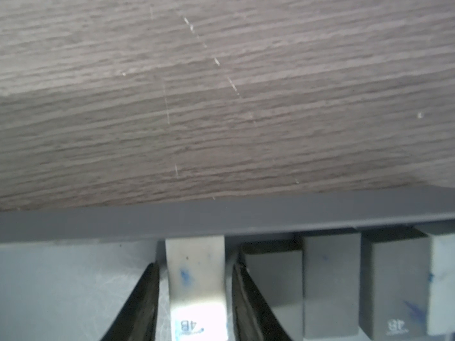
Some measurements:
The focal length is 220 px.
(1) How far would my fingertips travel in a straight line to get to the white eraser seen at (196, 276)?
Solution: 0.014 m.
